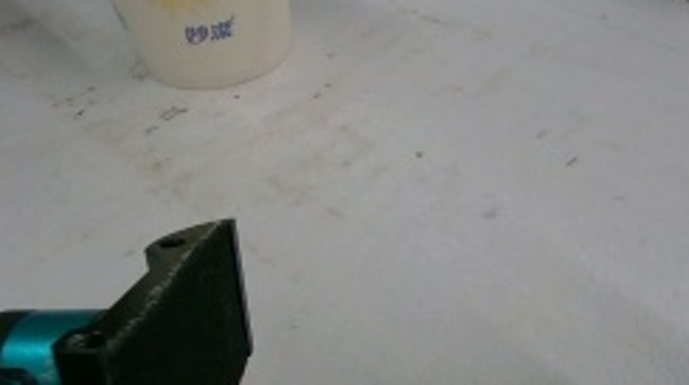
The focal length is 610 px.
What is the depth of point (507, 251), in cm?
15.3
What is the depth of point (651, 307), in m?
0.141
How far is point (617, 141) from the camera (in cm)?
18.1
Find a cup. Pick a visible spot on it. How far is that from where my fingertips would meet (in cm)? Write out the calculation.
Where the fingertips would meet: at (480, 321), depth ≈ 11.2 cm
Cup: at (206, 15), depth ≈ 18.4 cm
Forward = object depth - fingertip depth = 18.4 - 11.2 = 7.2 cm
Right of the fingertips ≈ -7.7 cm
Down from the fingertips ≈ -8.9 cm
Distance = √(forward² + right² + down²) = √(7.2² + (-7.7)² + (-8.9)²) = 13.8 cm
